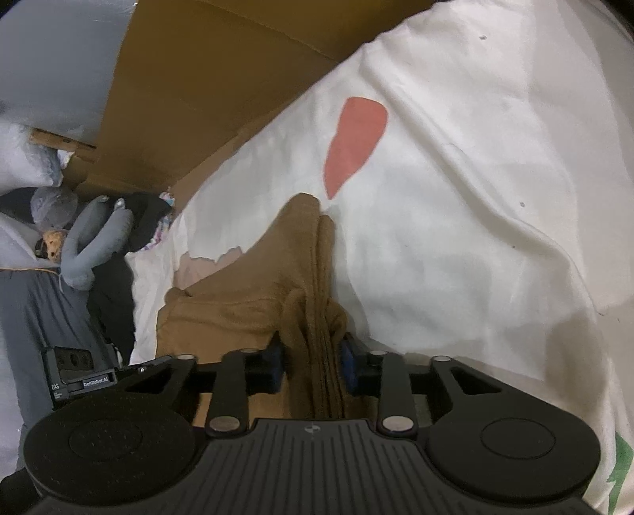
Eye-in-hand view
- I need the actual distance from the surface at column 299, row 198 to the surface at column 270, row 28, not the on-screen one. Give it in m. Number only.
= 0.174
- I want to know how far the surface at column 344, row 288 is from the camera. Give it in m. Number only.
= 0.163
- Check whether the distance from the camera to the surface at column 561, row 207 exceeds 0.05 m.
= yes
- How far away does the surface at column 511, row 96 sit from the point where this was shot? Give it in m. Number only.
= 0.099
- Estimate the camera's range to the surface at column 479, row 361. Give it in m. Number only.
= 0.104
